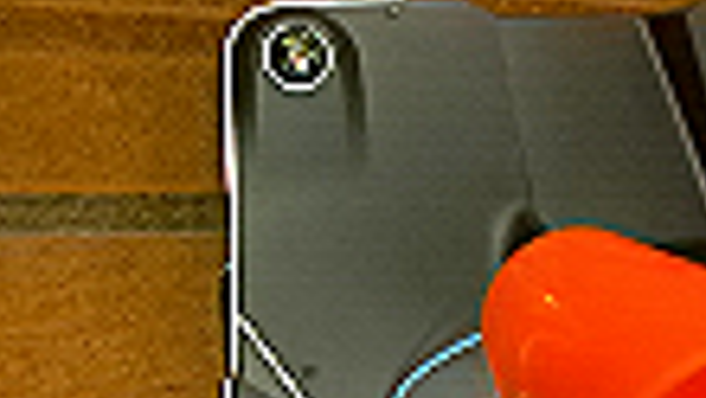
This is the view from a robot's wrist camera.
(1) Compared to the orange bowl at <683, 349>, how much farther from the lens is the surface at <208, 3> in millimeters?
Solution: 635
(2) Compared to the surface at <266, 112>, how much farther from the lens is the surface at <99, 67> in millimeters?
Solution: 264
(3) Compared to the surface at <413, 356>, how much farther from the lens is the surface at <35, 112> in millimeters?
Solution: 292
